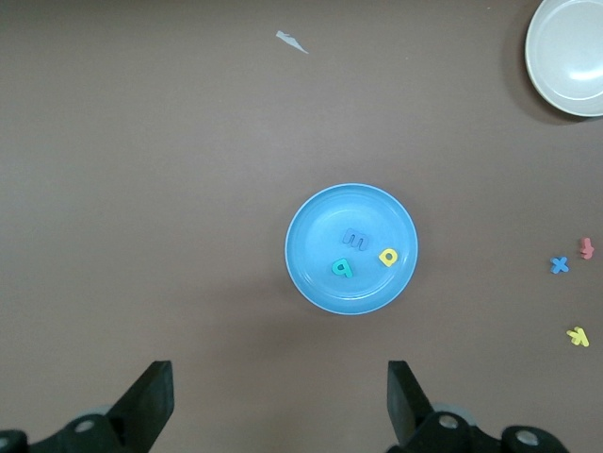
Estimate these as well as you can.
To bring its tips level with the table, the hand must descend 40.2 cm.
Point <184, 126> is 0.0 cm above the table.
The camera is 55.9 cm above the table.
